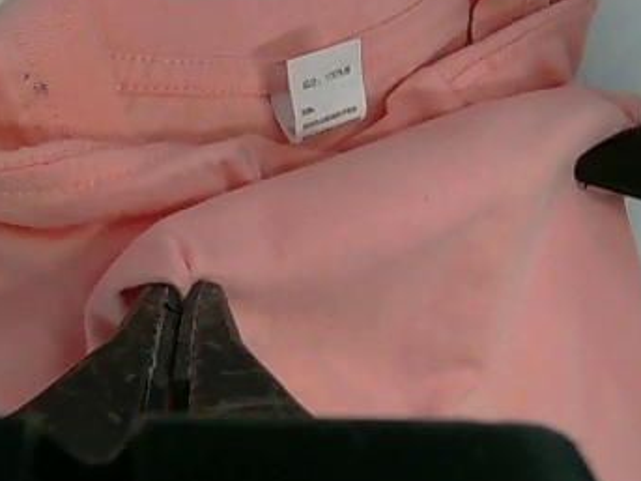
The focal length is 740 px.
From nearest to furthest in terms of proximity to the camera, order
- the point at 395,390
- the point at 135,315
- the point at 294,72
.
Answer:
the point at 135,315, the point at 294,72, the point at 395,390

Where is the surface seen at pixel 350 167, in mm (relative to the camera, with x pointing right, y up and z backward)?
(8, 20, -201)

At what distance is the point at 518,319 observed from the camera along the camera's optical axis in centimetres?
25.8

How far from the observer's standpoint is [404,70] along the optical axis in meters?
0.239

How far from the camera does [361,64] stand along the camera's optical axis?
0.697ft

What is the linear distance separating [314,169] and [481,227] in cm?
5.6

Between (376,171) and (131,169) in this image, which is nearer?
(131,169)

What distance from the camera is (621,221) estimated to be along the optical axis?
28.6 cm

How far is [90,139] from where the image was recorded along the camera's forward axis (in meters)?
0.169

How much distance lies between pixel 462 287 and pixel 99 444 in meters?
0.170

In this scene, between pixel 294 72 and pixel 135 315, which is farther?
pixel 294 72

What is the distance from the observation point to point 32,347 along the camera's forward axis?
0.171m

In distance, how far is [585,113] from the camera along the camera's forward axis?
10.02 inches

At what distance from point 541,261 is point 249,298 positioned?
124mm

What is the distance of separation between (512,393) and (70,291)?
0.527ft

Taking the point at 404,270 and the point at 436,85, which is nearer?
the point at 404,270

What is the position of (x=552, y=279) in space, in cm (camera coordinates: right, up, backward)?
(7.9, -1.3, -26.8)

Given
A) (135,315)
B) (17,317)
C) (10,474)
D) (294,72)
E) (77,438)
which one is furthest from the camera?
(294,72)

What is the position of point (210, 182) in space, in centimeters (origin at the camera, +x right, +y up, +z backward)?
(-2.8, 1.5, -18.6)

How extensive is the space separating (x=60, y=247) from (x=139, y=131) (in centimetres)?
3.6

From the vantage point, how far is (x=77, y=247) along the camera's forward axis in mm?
171

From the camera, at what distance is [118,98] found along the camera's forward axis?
0.574 feet

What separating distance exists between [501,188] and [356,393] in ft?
0.243
